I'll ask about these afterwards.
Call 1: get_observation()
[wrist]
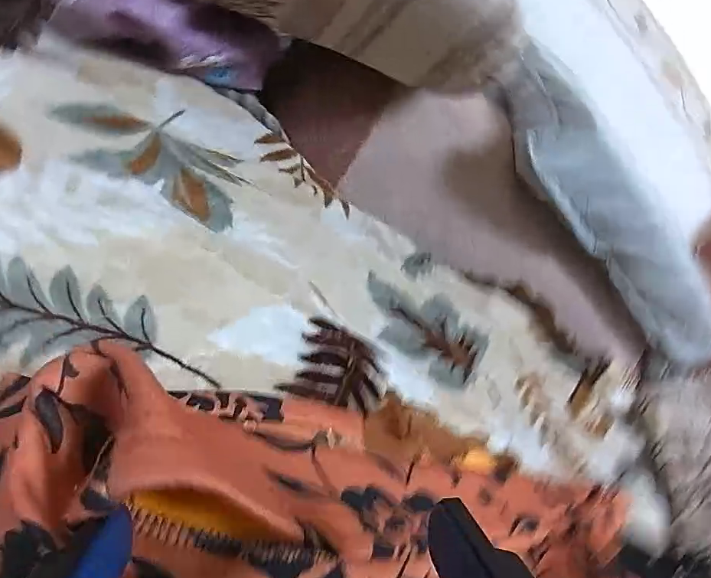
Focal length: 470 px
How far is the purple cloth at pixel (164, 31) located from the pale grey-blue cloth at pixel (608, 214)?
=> ~19.1in
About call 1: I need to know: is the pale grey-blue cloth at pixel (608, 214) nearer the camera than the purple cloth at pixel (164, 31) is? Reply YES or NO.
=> NO.
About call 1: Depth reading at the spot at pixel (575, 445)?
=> 18.9in from the camera.
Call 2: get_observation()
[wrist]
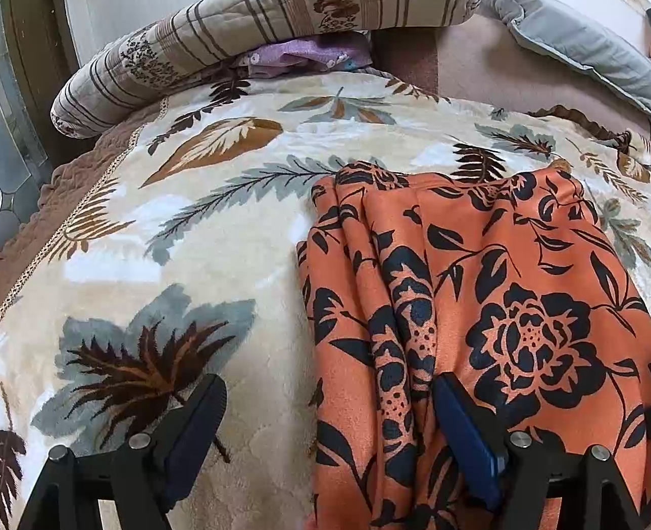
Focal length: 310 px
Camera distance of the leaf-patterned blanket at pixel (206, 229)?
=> 9.0in from the camera.
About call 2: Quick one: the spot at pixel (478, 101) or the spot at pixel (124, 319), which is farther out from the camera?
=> That's the spot at pixel (478, 101).
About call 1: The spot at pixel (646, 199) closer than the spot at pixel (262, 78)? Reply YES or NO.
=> NO.
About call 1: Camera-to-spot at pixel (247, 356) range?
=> The depth is 9.2in.
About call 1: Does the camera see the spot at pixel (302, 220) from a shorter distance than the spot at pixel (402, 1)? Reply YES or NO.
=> NO.
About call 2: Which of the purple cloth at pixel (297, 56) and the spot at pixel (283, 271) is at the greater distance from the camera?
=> The purple cloth at pixel (297, 56) is more distant.
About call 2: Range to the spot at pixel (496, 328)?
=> 4.4in, roughly.
